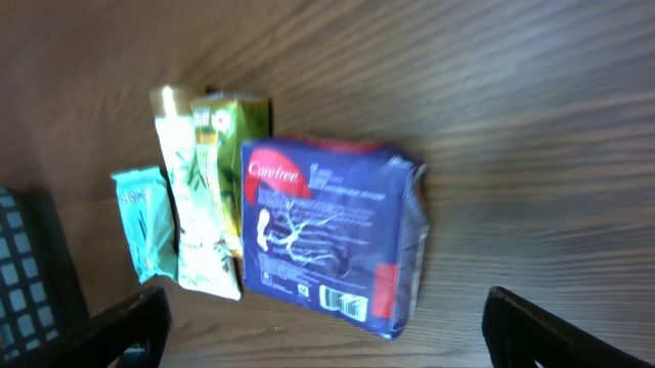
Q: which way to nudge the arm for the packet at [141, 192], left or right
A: Left
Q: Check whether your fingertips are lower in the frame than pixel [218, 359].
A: No
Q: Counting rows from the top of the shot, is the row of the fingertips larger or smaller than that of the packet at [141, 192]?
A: Larger
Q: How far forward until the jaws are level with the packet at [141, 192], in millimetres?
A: About 245 millimetres
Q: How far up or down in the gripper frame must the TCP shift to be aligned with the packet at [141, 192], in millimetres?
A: 86 millimetres down
